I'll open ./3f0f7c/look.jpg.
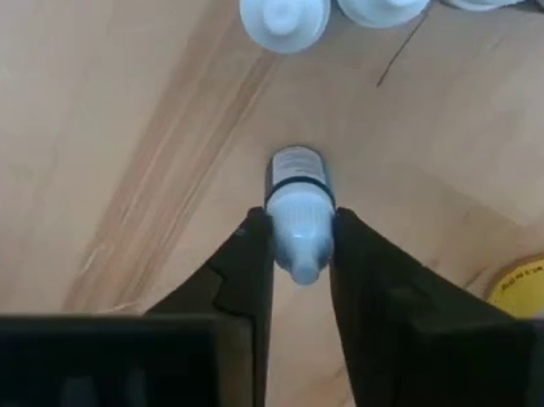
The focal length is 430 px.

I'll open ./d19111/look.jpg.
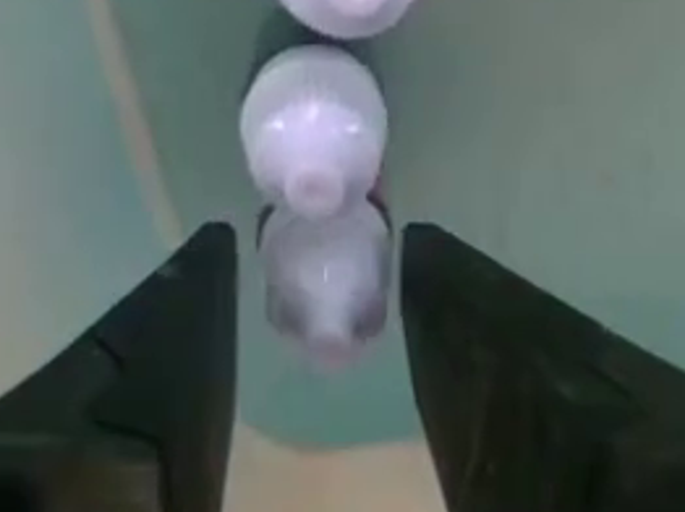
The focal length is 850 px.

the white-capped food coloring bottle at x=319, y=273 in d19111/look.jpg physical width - 1.5 cm
